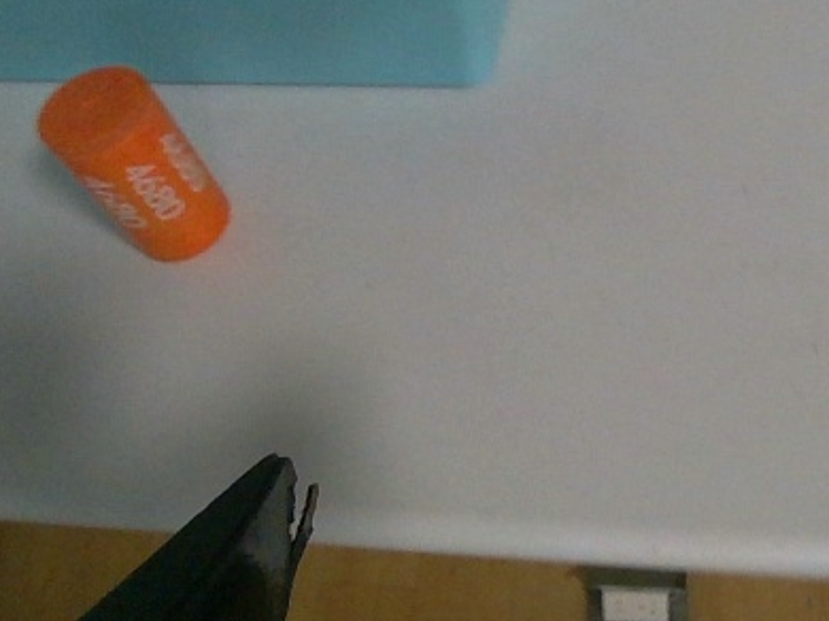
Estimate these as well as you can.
### if the hand moves 6.1 in straight ahead, does it still fall short of the orange cylinder
Yes or no?
yes

### How far left or right should I steer the arm to line up with the orange cylinder? Report lengths in inches.
left 7.0

